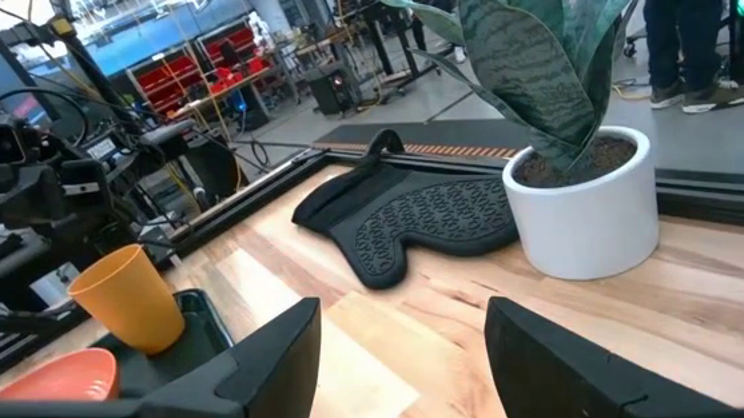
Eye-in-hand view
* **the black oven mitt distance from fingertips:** 39.7cm
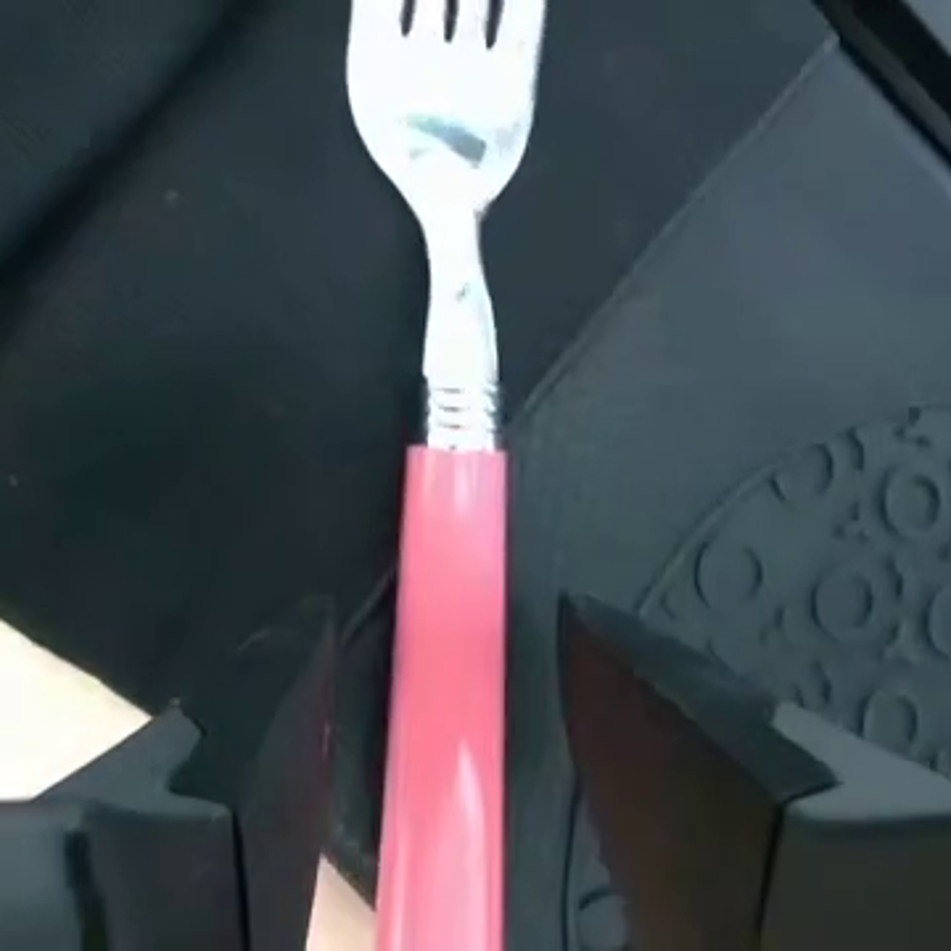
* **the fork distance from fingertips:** 7.8cm
